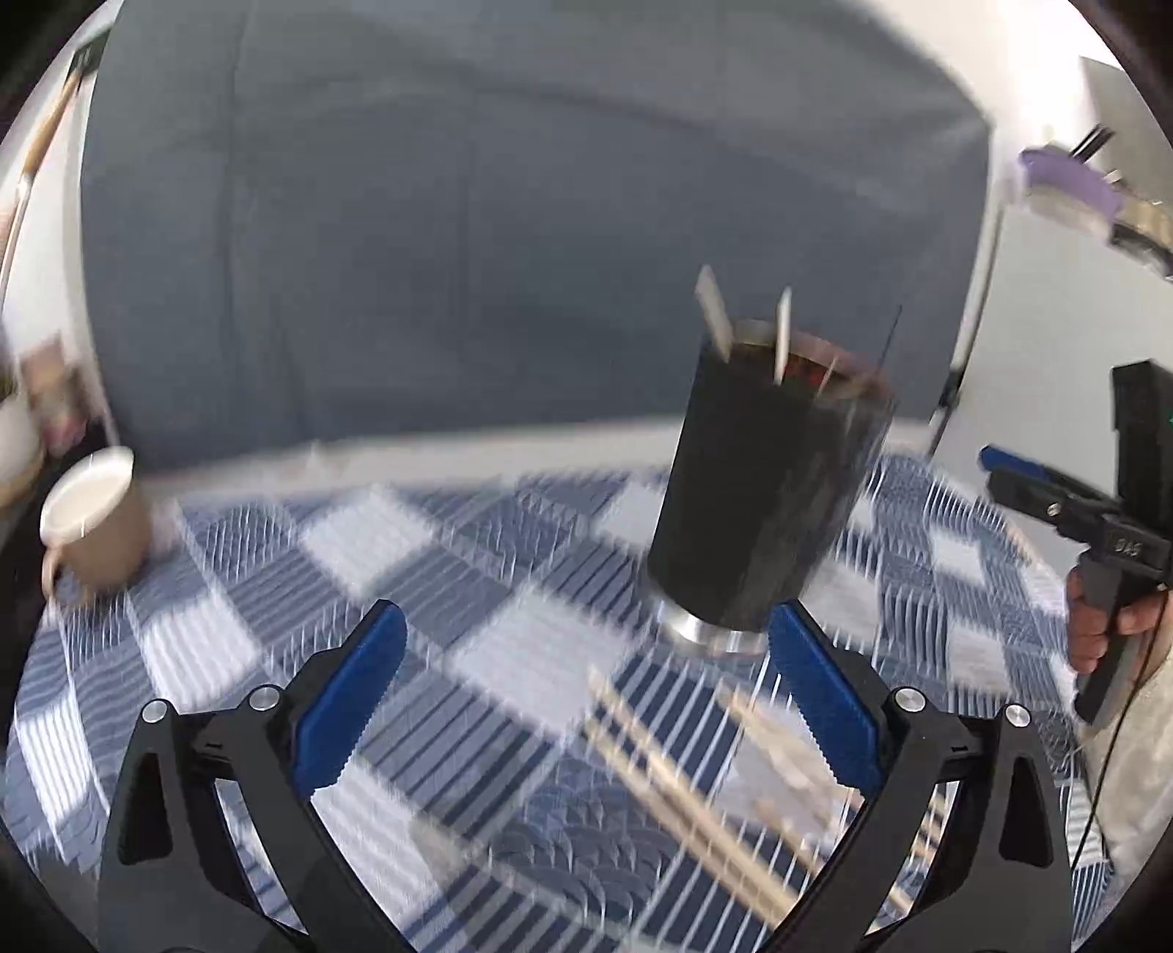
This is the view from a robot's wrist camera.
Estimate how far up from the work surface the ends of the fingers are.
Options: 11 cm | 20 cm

11 cm

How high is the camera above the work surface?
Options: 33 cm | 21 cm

21 cm

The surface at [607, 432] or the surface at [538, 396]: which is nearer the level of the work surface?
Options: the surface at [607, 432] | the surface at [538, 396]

the surface at [607, 432]

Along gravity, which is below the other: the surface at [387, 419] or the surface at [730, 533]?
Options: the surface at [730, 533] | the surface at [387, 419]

the surface at [387, 419]

